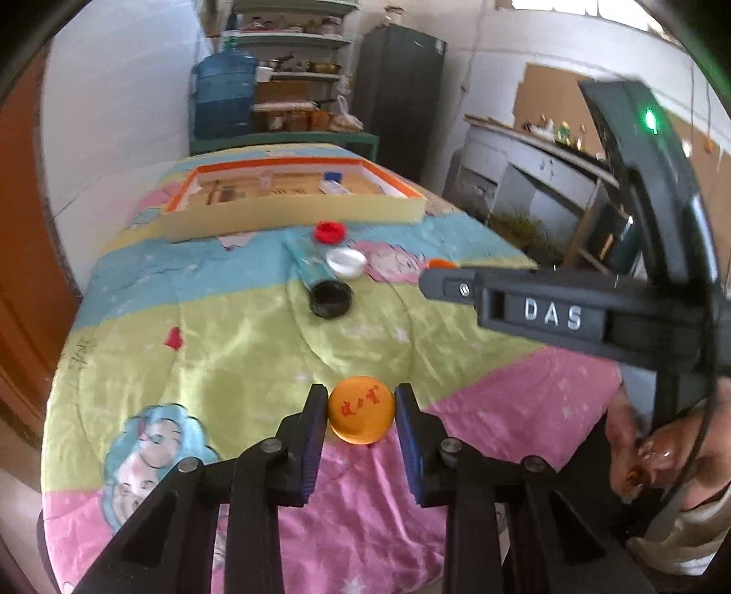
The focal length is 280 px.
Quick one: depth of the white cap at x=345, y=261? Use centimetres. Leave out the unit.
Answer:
22.3
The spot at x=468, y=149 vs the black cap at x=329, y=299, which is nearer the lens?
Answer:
black cap at x=329, y=299
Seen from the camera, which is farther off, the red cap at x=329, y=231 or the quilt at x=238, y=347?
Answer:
red cap
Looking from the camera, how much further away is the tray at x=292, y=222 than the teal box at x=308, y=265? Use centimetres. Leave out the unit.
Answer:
6.4
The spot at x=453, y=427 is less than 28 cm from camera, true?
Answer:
Yes.
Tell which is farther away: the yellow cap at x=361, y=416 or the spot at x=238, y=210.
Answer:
spot at x=238, y=210
